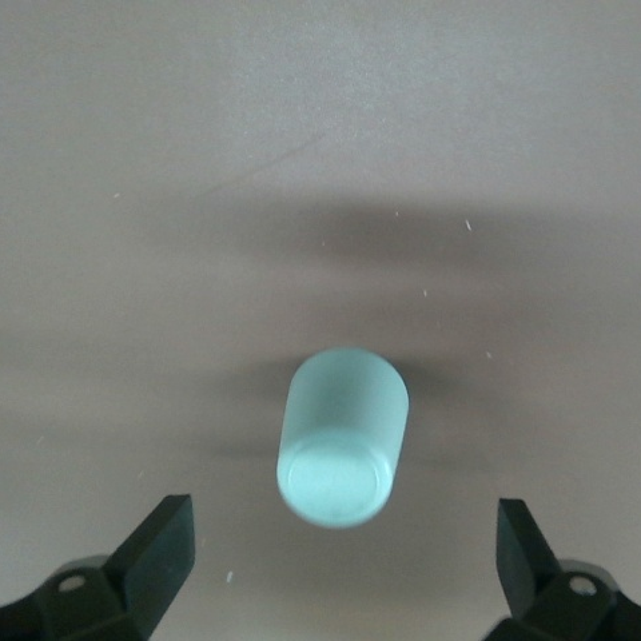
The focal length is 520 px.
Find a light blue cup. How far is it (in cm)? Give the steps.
Pixel: (347, 399)
Opposite edges: (326, 527), (357, 349)
Apparent span = √((357 - 326)² + (527 - 349)²) = 181 px
Real span ≈ 10.3 cm
Distance = focal length × real span / apparent span = 520 × 10.3 / 181 = 29.6 cm
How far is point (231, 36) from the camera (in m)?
0.262
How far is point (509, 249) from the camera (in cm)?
29.4
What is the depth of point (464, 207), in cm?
28.7
